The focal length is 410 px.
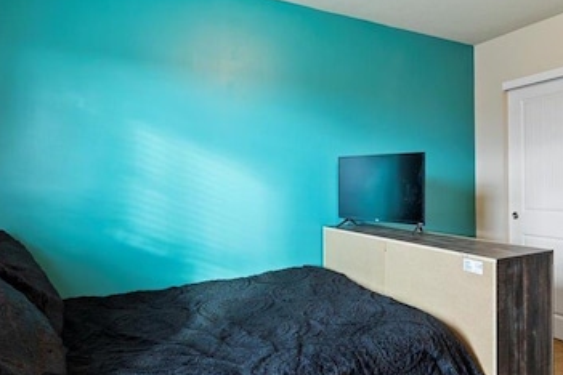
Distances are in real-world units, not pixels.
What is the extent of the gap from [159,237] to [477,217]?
2.59 metres

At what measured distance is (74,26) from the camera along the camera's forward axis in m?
2.48

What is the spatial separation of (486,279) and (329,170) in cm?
160

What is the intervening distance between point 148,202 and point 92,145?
418 mm

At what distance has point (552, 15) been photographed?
2647 millimetres

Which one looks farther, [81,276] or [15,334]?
[81,276]

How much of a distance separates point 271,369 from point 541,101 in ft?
9.20

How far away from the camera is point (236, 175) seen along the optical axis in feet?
8.94

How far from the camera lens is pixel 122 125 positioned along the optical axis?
2545 mm

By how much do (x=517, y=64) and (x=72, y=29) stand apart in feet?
9.98

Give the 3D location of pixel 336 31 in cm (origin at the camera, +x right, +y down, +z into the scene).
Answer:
(42, -115, 297)

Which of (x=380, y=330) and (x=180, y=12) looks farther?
(x=180, y=12)

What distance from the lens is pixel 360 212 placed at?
8.56 ft

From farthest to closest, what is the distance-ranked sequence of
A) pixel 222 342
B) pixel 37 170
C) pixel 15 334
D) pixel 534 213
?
pixel 534 213 → pixel 37 170 → pixel 222 342 → pixel 15 334

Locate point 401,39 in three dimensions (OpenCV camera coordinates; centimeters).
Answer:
(99, -121, 317)

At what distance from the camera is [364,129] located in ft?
10.0

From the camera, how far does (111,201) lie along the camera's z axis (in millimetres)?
2533

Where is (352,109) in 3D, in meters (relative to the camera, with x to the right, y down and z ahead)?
(0.55, -0.59, 3.02)

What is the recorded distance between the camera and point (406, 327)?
5.24ft

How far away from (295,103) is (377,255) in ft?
4.06

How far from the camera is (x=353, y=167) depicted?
2.66 metres

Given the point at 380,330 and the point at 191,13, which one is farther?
the point at 191,13

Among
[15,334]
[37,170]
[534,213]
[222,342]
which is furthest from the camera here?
[534,213]
